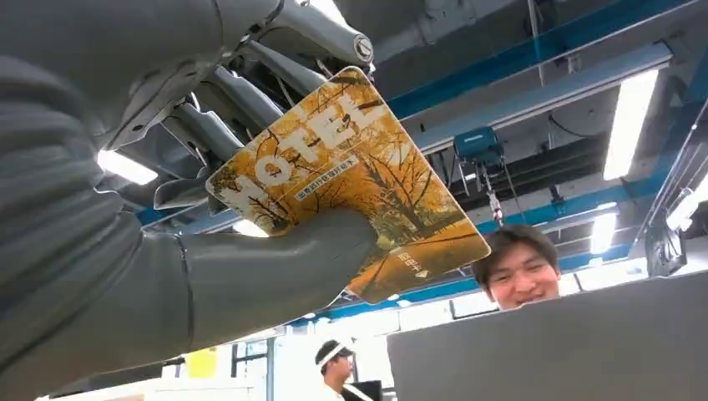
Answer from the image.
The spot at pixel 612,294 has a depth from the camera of 245 millimeters.
